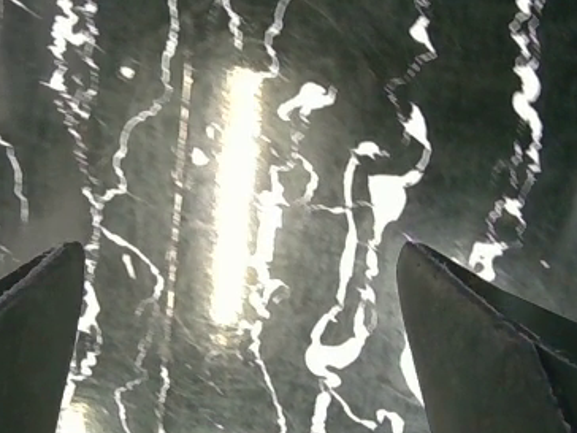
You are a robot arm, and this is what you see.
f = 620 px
Q: What's the camera depth reading for the spot at 40,99 (millimeters)?
A: The spot at 40,99 is at a depth of 278 millimetres.
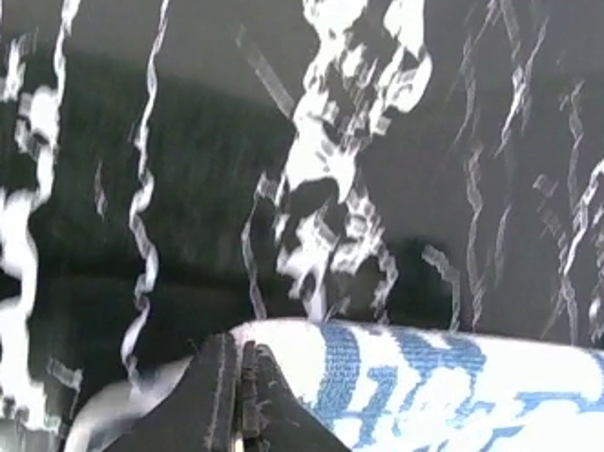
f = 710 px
Q: What's the camera depth reading for the spot at 199,272 (millimeters)?
A: The spot at 199,272 is at a depth of 218 millimetres.
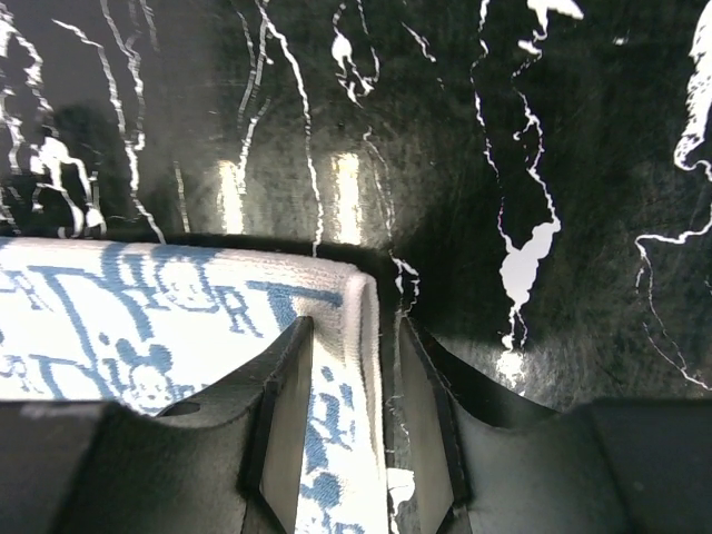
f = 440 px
Q: What's the camera depth reading for the spot at 363,240 (millimeters)?
A: The spot at 363,240 is at a depth of 148 millimetres.
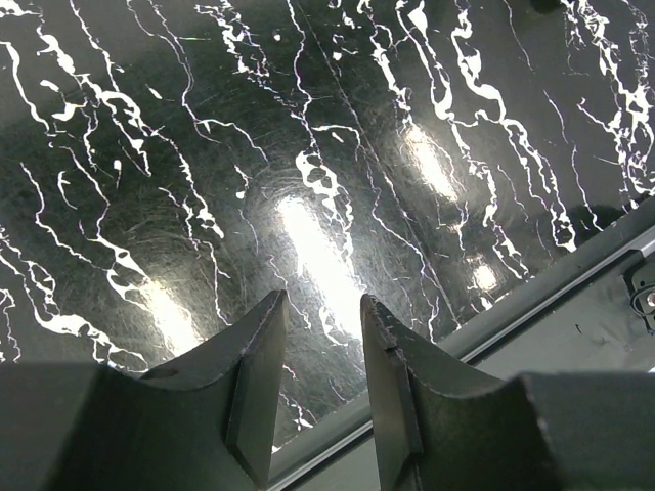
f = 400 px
Q: What's the camera depth reading for the spot at 610,257 (millimeters)?
A: The spot at 610,257 is at a depth of 404 millimetres.
